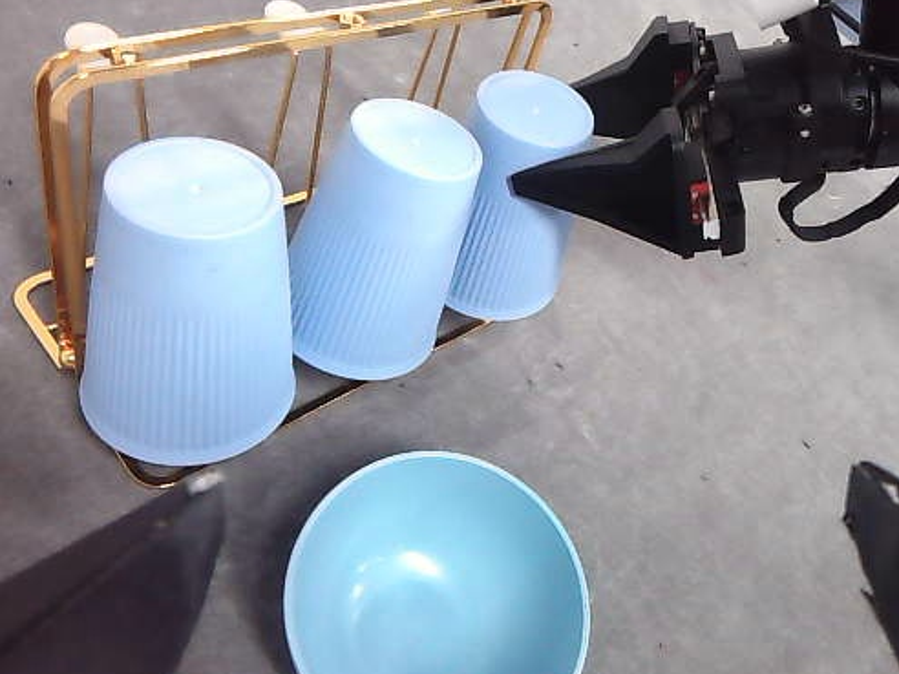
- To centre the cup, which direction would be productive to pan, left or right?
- left
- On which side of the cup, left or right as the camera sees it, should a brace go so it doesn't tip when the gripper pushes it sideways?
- left
